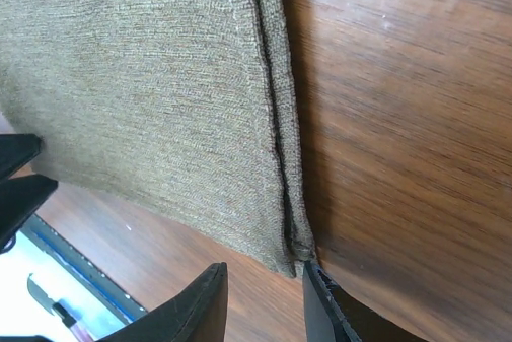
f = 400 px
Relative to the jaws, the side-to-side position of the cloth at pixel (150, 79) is 1.7 inches to the left.
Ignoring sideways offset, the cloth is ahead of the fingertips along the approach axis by 2.3 inches.
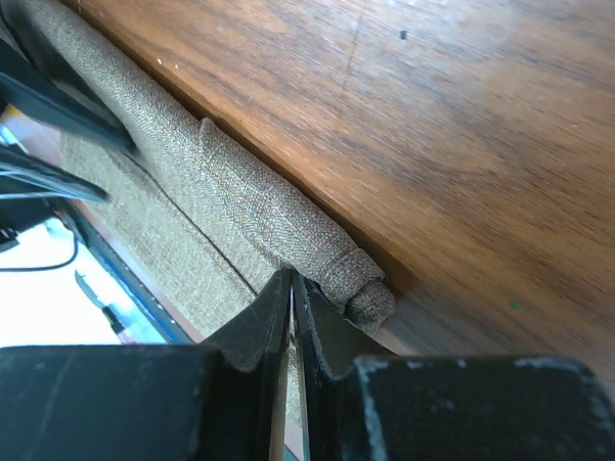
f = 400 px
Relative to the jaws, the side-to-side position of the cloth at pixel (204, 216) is 1.5 inches to the left.
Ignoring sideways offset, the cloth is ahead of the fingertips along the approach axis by 1.4 inches.
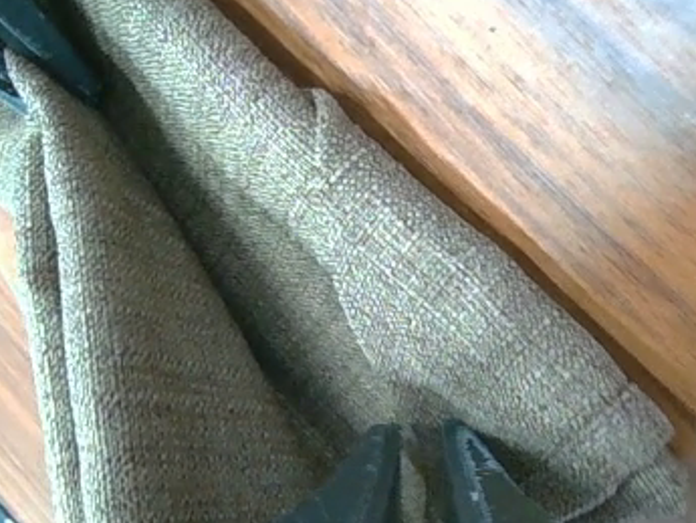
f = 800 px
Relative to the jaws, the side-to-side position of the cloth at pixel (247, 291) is 1.4 inches to the left.
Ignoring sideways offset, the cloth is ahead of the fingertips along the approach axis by 1.1 inches.
